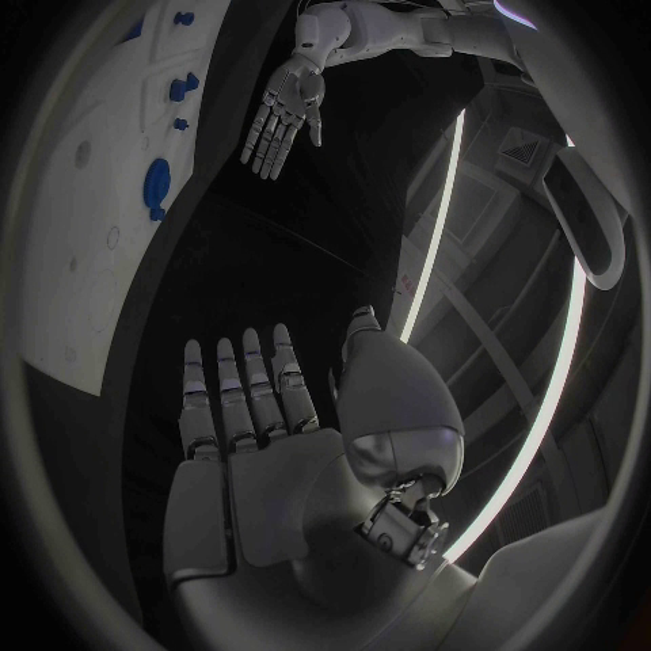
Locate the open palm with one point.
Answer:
[259,449]

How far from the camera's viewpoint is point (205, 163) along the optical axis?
34.6 centimetres

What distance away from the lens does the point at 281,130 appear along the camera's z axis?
257 mm

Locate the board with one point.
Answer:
(82, 259)
